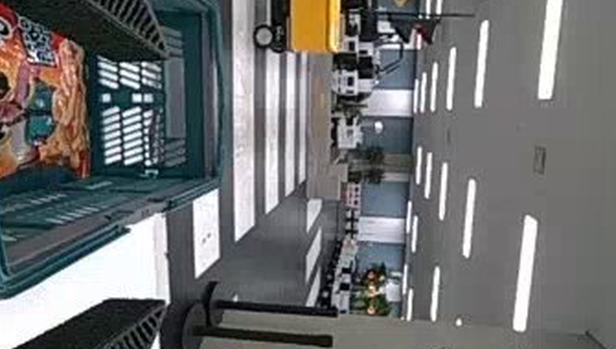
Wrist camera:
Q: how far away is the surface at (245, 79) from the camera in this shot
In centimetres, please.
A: about 331.9 centimetres
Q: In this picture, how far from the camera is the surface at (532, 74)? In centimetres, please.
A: about 407.1 centimetres
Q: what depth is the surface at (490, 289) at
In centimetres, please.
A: about 500.8 centimetres
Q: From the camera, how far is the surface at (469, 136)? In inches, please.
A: about 255.1 inches
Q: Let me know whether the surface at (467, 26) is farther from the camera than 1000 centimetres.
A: no
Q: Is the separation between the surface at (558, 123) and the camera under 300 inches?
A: yes
